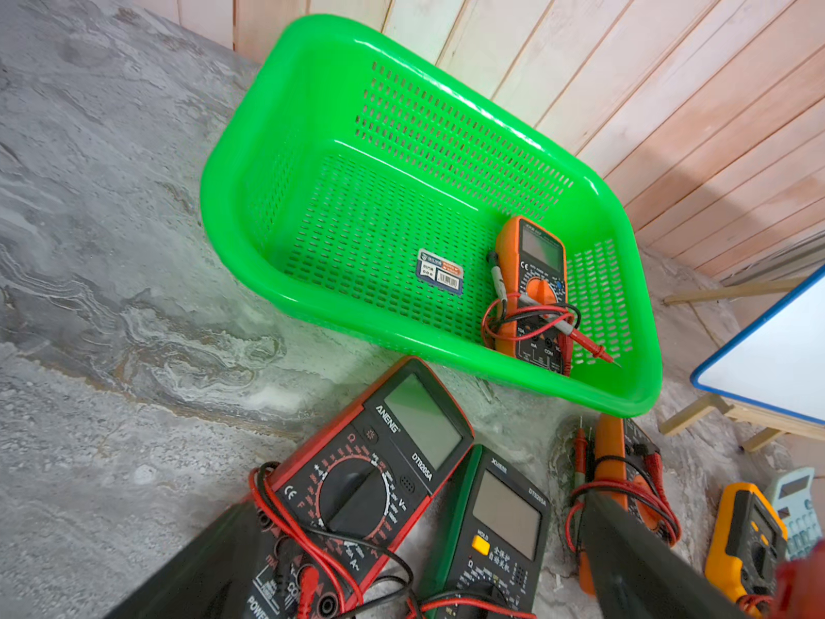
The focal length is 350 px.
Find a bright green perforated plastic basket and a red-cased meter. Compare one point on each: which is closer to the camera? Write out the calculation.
Bright green perforated plastic basket: pixel (366, 164), depth ≈ 36.9 cm
Red-cased meter: pixel (359, 482), depth ≈ 22.1 cm
Depths: 22.1 < 36.9
Closer to the camera: red-cased meter
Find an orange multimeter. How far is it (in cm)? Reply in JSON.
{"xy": [531, 252], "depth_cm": 36.7}
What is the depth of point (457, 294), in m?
0.36
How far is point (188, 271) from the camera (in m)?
0.26
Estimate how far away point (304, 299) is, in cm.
18.7
